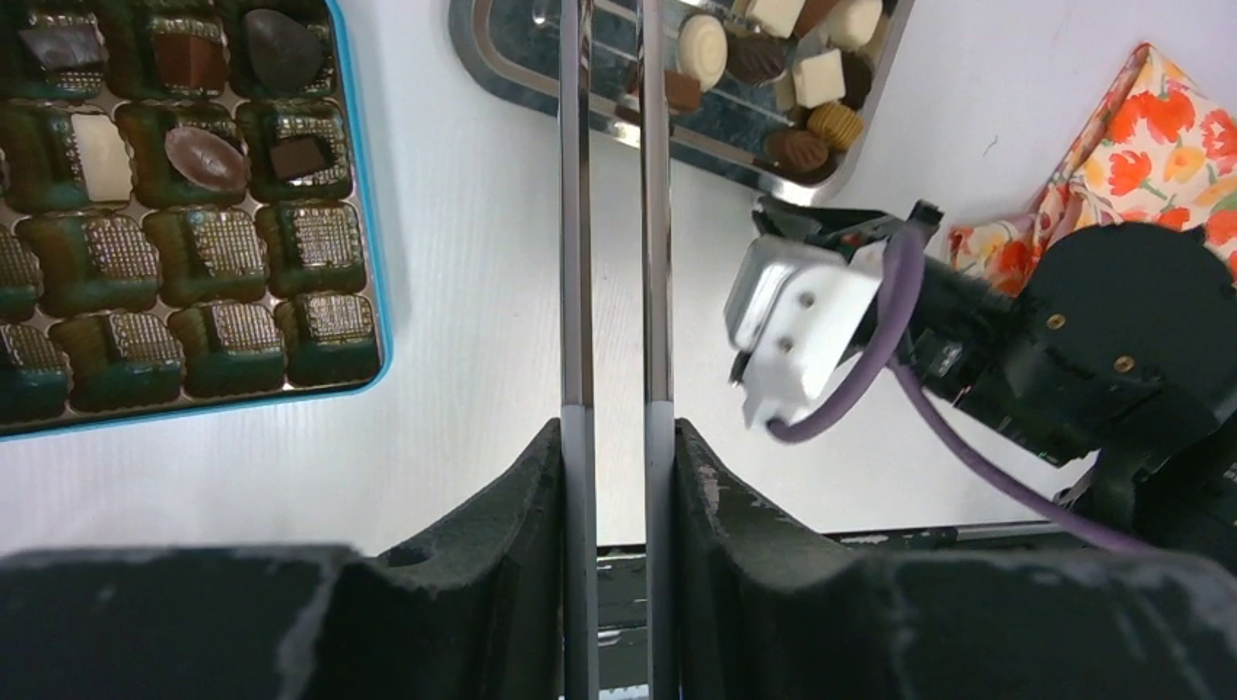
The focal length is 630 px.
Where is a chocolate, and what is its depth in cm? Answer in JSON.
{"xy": [203, 156], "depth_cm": 27.2}
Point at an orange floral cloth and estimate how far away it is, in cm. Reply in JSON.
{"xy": [1144, 171], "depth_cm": 46.4}
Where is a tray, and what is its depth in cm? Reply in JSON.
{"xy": [501, 51], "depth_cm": 32.9}
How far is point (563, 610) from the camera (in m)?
0.107
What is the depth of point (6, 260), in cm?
25.5
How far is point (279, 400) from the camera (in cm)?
29.1
